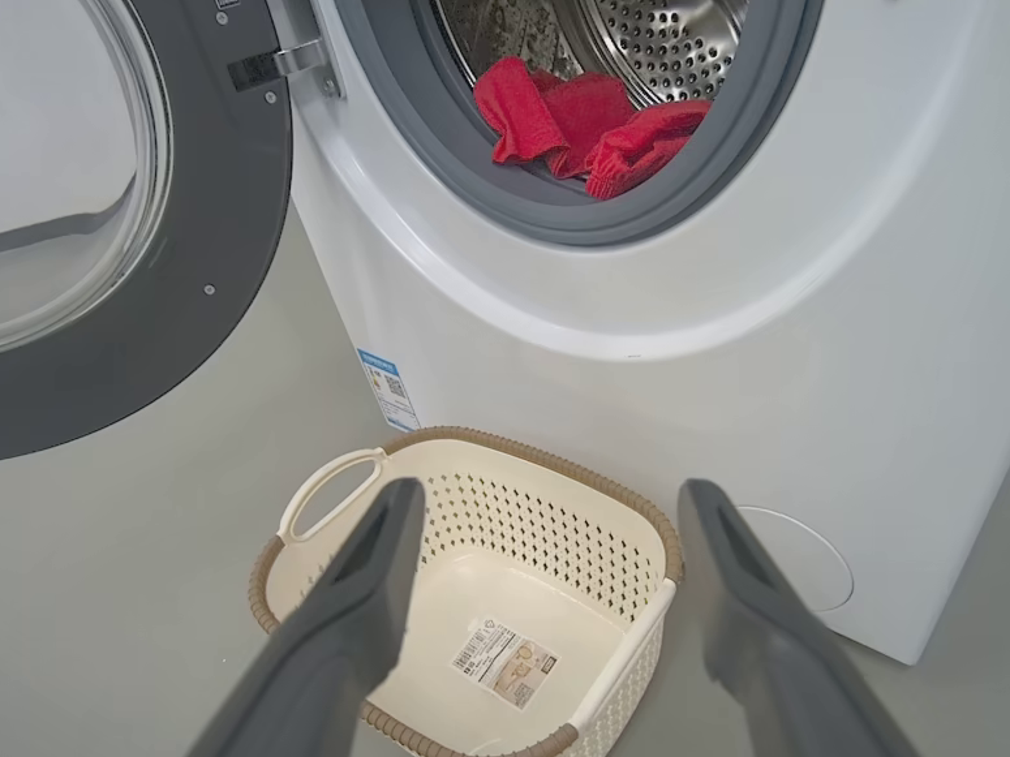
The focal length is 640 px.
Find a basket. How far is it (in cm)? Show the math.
Pixel: (510, 692)
Endpoints: (389, 737), (546, 453)
Apparent span = √((546 − 389)² + (737 − 453)²) = 325 px
Actual span ≈ 22.1 cm
Distance from the camera = focal length × actual span / apparent span = 640 × 22.1 / 325 = 43.5 cm
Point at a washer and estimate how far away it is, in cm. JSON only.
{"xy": [770, 327], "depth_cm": 33.9}
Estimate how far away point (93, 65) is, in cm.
36.8
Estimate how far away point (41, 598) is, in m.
0.643
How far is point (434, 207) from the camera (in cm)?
48.1
